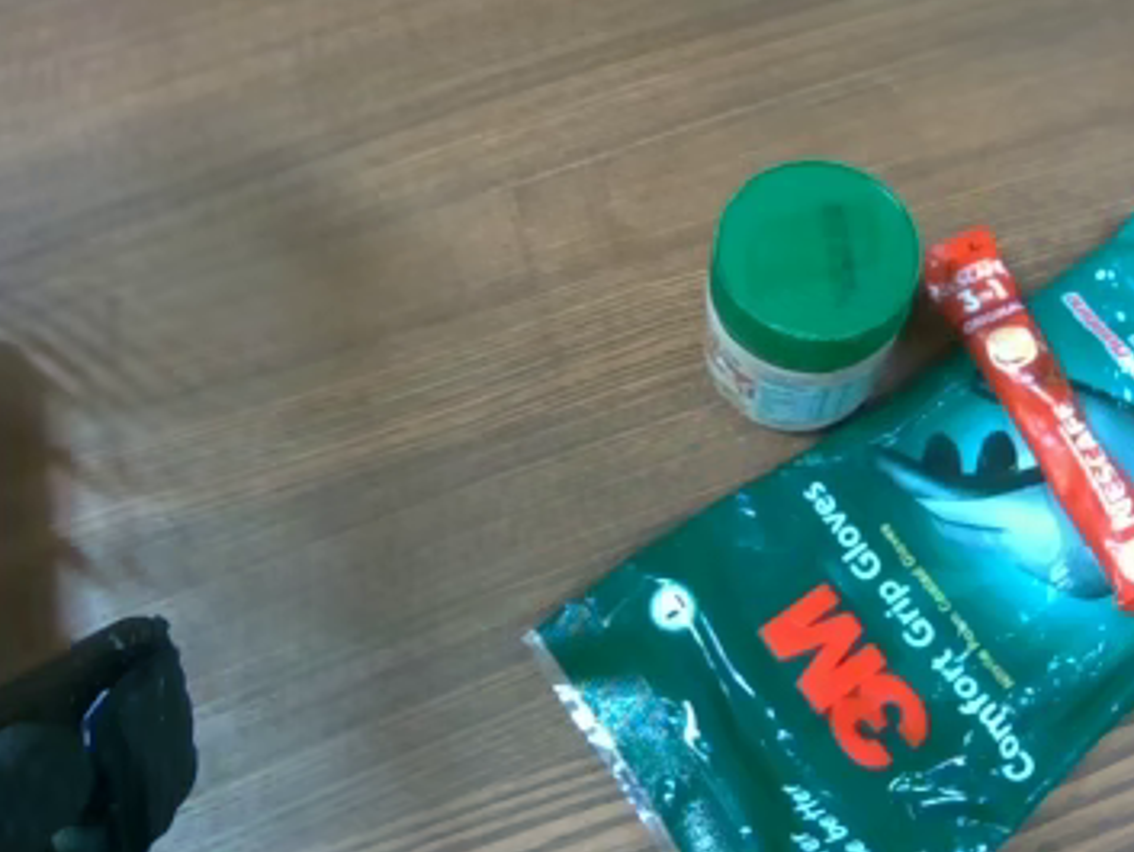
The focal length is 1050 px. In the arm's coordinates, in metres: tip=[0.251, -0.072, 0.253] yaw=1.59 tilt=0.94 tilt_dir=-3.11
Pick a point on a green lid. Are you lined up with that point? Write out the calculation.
Green lid: pixel (811, 265)
Going straight down, the gripper lands at: (692, 795)
Gap right in the image ~ 0.036 m
Gap up in the image ~ 0.147 m
Image right, in the arm's axes = (cos(yaw), sin(yaw)) = (cos(1.59), sin(1.59)) = (-0.019, 1.000)
Image up, in the arm's axes = (-sin(yaw), cos(yaw)) = (-1.000, -0.019)
Move = gap right * image right + gap up * image up = 0.036 * (-0.019, 1.000) + 0.147 * (-1.000, -0.019) = (-0.148, 0.033) m
Goal = tip + move = (0.251, -0.072) + (-0.148, 0.033) = (0.103, -0.039) m
Distance to move = sqrt((-0.148)**2 + 0.033**2) = 0.152 m
Lined up (within 0.02 m)? 0.152 >= 0.02, so no
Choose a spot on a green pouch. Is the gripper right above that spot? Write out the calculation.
Green pouch: pixel (856, 660)
Going straight down, the gripper lands at: (692, 795)
Gap right in the image ~ 0.053 m
Gap up in the image ~ 0.040 m
Image right, in the arm's axes = (cos(yaw), sin(yaw)) = (cos(1.59), sin(1.59)) = (-0.019, 1.000)
Image up, in the arm's axes = (-sin(yaw), cos(yaw)) = (-1.000, -0.019)
Move = gap right * image right + gap up * image up = 0.053 * (-0.019, 1.000) + 0.040 * (-1.000, -0.019) = (-0.041, 0.052) m
Goal = tip + move = (0.251, -0.072) + (-0.041, 0.052) = (0.210, -0.020) m
Distance to move = sqrt((-0.041)**2 + 0.052**2) = 0.066 m
Lined up (within 0.02 m)? 0.066 >= 0.02, so no
